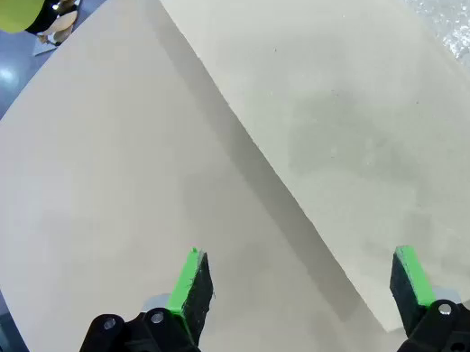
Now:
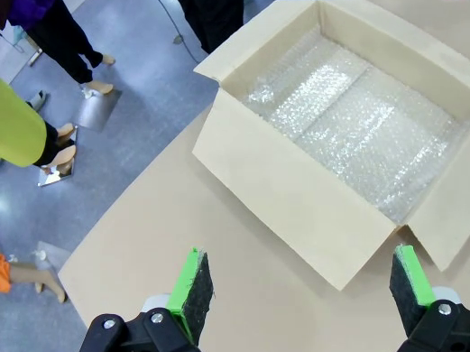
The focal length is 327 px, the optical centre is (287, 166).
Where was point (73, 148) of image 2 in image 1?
[74, 14]
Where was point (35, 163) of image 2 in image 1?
[28, 30]
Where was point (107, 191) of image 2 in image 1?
hidden
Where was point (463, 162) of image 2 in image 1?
out of view
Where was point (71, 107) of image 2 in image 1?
out of view
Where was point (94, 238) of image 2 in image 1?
[3, 129]
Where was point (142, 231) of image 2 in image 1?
[58, 125]
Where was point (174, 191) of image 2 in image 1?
[115, 60]
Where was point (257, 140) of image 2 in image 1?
out of view
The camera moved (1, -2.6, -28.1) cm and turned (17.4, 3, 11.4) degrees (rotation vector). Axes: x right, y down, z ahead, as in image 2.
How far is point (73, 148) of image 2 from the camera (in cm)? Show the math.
In image 1: (74, 14)
Lens distortion: too large to triangulate
Estimated depth ≈ 160.6 cm
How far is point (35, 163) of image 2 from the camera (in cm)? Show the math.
In image 1: (28, 30)
Lens distortion: too large to triangulate
Estimated depth ≈ 138.7 cm
